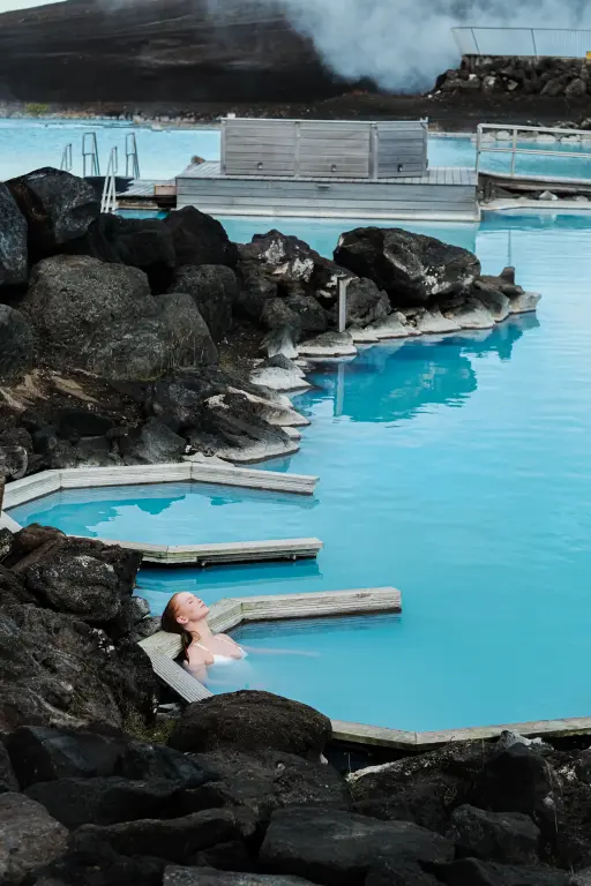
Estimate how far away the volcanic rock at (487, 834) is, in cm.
420.7
